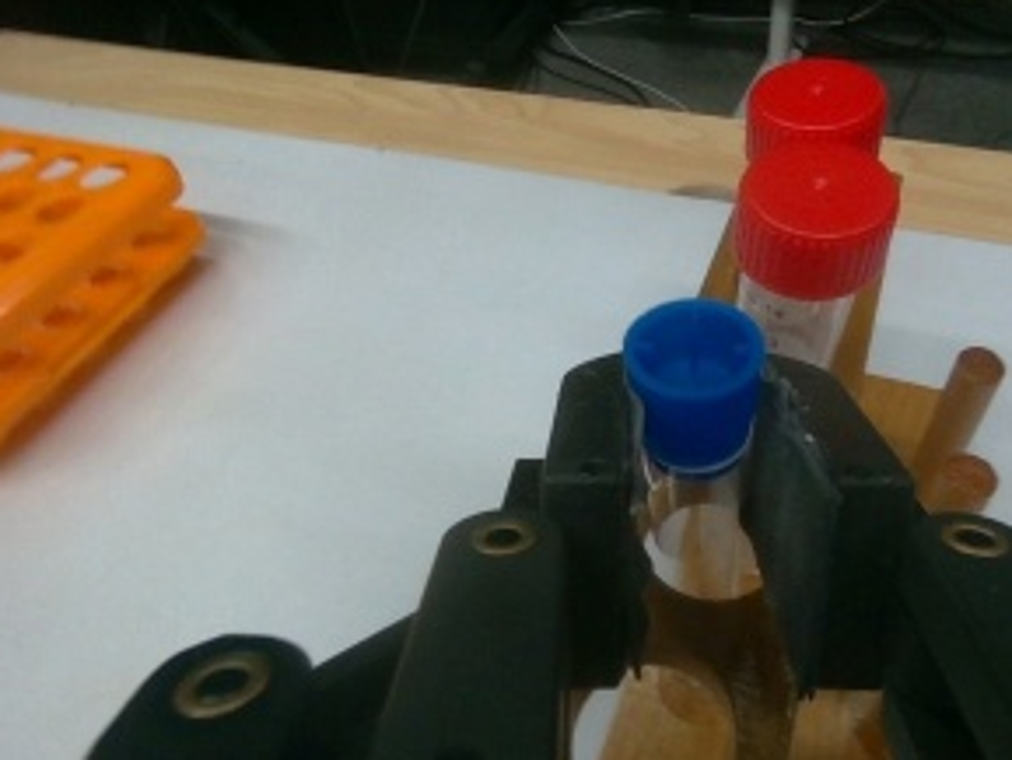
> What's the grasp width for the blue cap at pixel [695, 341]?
Around 1.4 centimetres across.
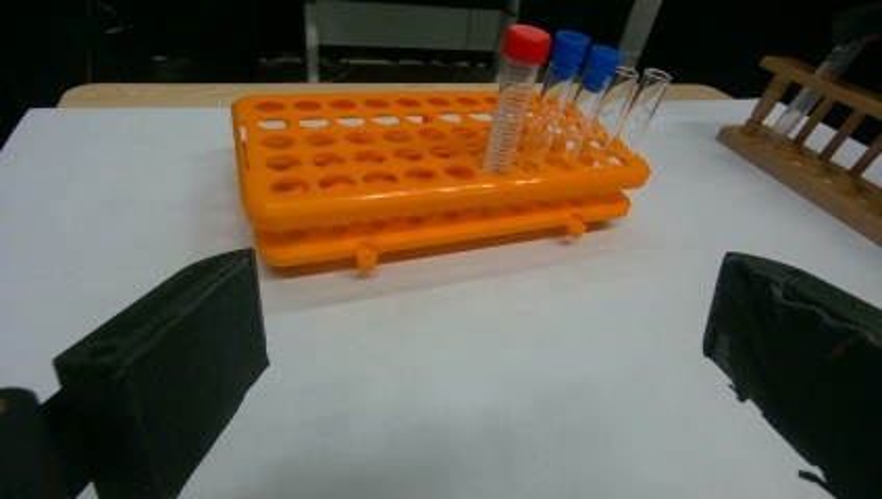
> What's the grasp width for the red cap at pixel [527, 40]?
Around 2.1 centimetres across.
